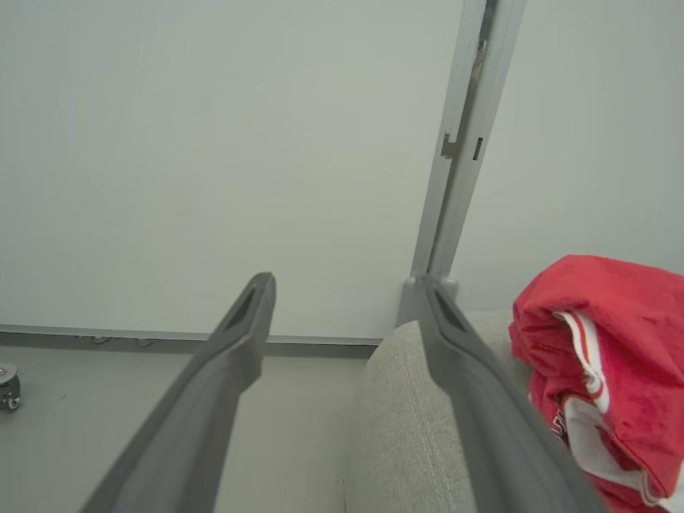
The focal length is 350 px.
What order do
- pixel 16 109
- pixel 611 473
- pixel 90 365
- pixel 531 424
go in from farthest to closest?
pixel 90 365 > pixel 16 109 > pixel 611 473 > pixel 531 424

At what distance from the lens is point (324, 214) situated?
0.63 metres

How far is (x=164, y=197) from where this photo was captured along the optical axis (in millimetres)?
600

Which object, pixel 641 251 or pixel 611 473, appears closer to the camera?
pixel 611 473

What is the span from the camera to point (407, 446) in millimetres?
284

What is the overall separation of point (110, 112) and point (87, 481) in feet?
1.95

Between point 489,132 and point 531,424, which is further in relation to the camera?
point 489,132

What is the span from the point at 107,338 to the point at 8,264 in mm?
269

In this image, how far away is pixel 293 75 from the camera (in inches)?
20.88

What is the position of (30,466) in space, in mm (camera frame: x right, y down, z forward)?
(-530, 356, 526)

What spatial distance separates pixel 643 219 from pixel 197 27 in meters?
0.82

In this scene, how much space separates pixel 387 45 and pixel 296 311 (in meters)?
0.49

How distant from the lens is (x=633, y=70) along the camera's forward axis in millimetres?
543

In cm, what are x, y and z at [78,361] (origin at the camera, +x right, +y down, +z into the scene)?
(-60.0, 23.8, 74.3)

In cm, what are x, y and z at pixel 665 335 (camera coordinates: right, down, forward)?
(19.4, 4.7, 20.4)

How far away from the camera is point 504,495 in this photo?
0.06 metres

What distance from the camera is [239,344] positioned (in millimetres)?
81

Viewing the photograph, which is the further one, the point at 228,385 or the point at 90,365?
the point at 90,365

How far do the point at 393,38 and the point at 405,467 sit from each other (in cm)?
54.0

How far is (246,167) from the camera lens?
1.926ft

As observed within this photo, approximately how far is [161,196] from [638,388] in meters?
0.66

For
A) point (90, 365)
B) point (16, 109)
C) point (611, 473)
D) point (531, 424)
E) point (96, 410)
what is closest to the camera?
point (531, 424)

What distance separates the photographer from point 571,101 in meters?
0.56
